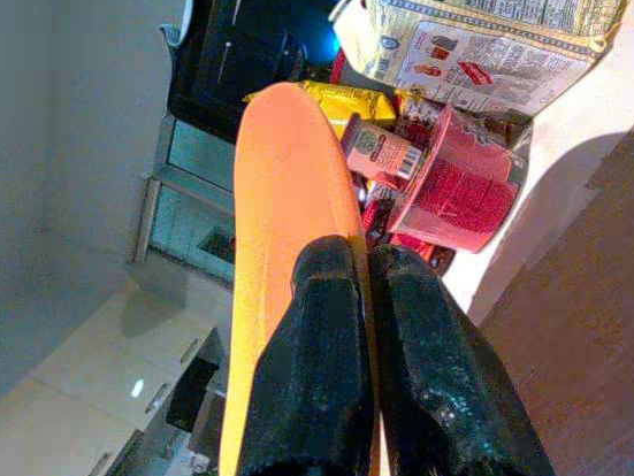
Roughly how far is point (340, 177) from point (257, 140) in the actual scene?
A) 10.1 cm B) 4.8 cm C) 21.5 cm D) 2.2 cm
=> A)
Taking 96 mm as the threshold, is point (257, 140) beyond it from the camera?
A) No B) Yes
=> B)
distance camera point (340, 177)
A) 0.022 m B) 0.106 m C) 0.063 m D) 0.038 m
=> B)
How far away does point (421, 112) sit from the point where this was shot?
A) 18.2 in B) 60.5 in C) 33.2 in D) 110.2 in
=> A)
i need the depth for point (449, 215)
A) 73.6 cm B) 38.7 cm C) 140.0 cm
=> B)
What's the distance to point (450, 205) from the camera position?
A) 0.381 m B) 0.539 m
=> A)
